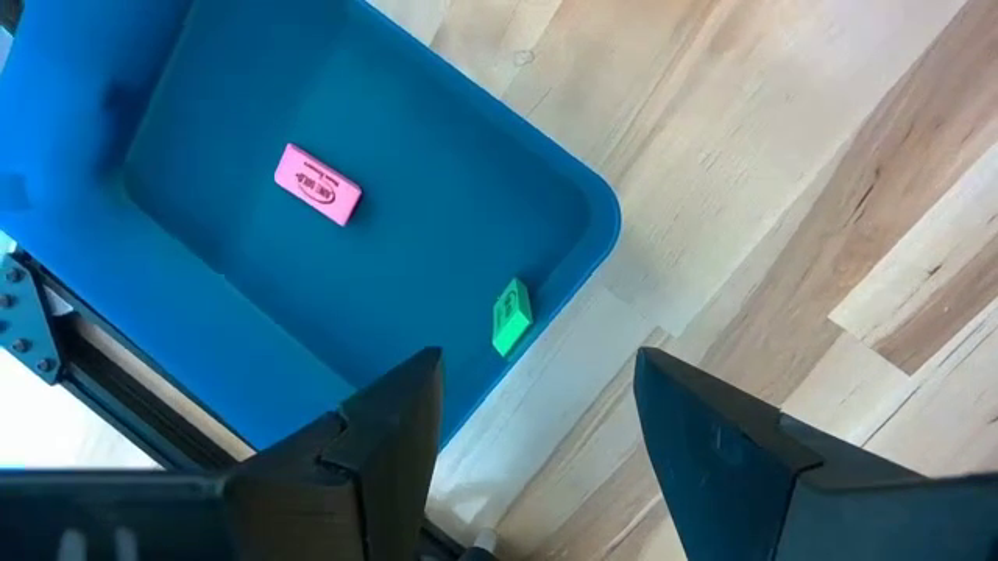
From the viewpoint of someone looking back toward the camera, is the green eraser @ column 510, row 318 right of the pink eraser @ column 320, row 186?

no

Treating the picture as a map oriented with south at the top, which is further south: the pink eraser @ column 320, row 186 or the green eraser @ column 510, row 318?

the pink eraser

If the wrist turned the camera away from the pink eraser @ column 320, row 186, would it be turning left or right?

right

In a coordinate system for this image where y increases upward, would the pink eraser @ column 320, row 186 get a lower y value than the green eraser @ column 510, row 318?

no

